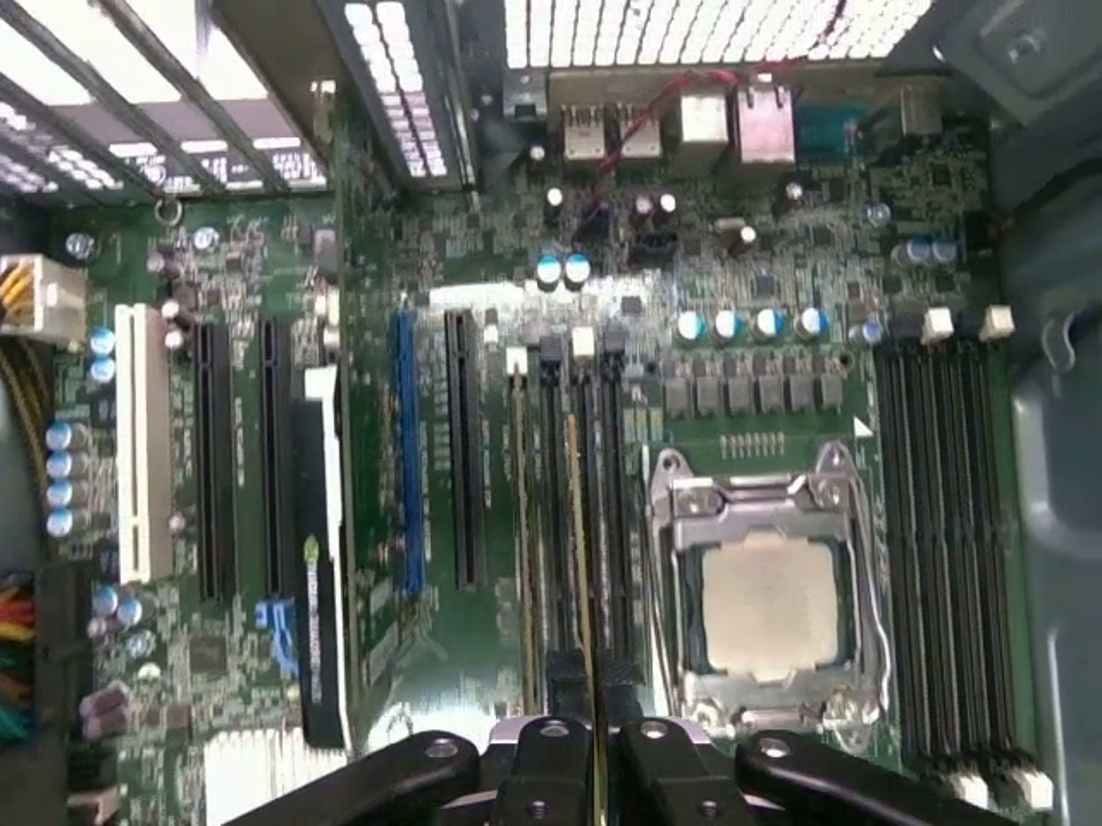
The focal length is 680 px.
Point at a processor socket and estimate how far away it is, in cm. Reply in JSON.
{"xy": [770, 620], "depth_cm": 21.9}
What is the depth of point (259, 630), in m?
0.221
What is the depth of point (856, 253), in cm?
23.4
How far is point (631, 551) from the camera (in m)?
0.225
